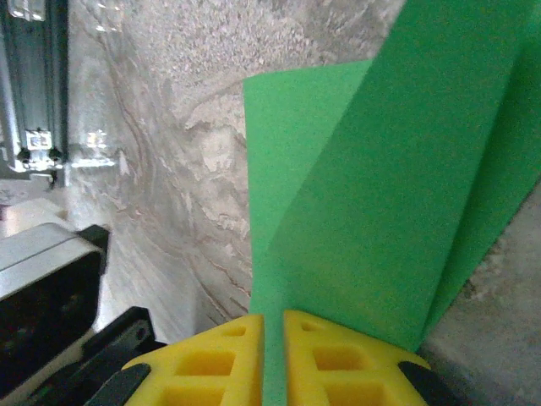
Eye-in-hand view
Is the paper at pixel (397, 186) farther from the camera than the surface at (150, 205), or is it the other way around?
The surface at (150, 205) is further away.

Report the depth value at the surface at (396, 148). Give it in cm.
Roughly 6.3 centimeters from the viewpoint.

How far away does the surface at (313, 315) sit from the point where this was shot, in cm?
Somewhere near 8.7 centimeters.

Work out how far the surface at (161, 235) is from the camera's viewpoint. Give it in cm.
It's about 18.8 centimeters away.

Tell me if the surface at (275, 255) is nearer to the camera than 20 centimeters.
yes

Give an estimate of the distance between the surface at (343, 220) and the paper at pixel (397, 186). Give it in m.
Roughly 0.016 meters.

